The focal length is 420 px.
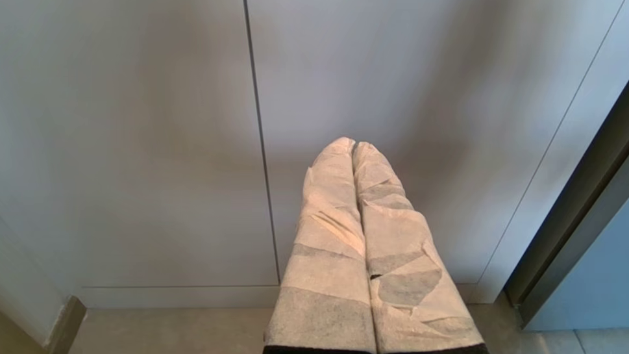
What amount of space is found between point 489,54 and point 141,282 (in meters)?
0.827

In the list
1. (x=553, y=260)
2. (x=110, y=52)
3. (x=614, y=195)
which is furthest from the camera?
(x=553, y=260)

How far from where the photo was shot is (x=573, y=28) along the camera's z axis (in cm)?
54.8

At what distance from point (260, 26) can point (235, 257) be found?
521 mm

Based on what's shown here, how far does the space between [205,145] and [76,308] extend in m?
0.618

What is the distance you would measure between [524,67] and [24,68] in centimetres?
66.6

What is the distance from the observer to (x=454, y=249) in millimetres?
900

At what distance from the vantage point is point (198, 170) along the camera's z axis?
70.0 cm

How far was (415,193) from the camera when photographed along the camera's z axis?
76.5 cm

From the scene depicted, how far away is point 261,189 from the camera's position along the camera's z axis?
0.744 meters

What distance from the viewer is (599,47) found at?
0.568 m

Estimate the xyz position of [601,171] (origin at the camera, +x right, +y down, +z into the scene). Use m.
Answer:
(0.480, -0.009, 0.714)

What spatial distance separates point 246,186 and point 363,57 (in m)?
0.303

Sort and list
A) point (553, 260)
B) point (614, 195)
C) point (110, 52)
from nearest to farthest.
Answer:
point (110, 52), point (614, 195), point (553, 260)

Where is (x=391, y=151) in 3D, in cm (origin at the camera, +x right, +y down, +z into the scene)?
(12.2, -4.1, 69.0)

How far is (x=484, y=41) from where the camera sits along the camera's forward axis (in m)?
0.555

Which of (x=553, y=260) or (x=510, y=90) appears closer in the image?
(x=510, y=90)

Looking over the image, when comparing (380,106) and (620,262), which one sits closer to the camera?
(380,106)

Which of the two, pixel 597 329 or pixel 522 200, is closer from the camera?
pixel 522 200

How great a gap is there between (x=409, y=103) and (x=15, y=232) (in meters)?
0.746

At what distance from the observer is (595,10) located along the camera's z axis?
20.93 inches

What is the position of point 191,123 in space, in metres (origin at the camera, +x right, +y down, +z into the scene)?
(-0.184, -0.080, 0.629)

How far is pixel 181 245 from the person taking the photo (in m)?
0.852
